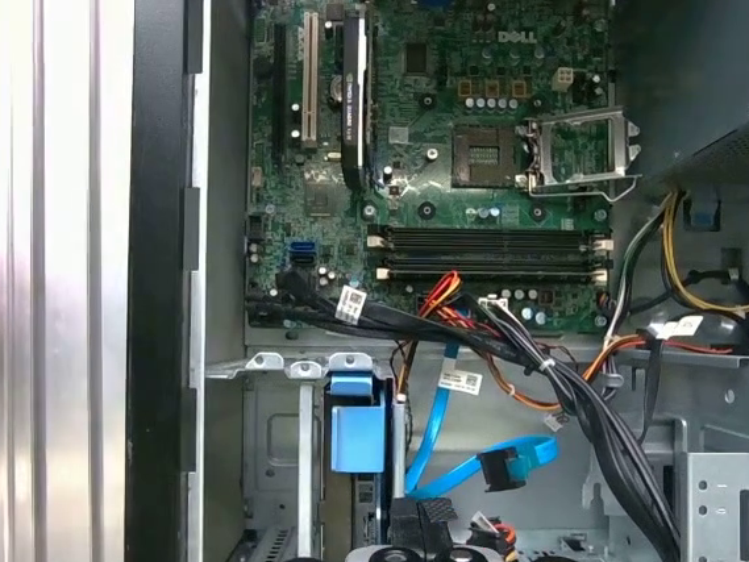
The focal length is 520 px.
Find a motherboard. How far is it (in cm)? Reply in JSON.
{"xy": [402, 163], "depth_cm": 35.5}
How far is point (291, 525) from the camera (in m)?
0.360
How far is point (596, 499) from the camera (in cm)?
31.4
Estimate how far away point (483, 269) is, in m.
0.342
